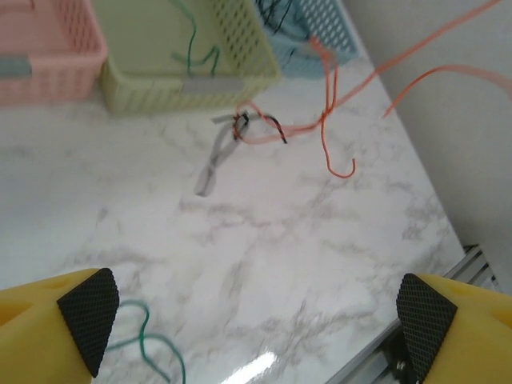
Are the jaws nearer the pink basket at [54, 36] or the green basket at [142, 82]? The green basket is nearer.
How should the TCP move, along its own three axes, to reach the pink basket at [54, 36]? Shift 231 mm to the left, 56 mm up and 311 mm forward.
